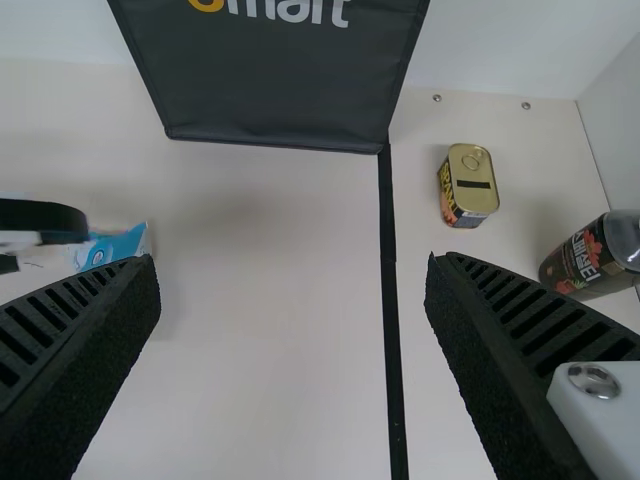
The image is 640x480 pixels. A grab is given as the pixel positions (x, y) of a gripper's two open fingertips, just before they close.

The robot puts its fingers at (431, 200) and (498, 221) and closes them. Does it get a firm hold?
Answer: Yes

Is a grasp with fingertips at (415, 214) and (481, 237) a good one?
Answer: No

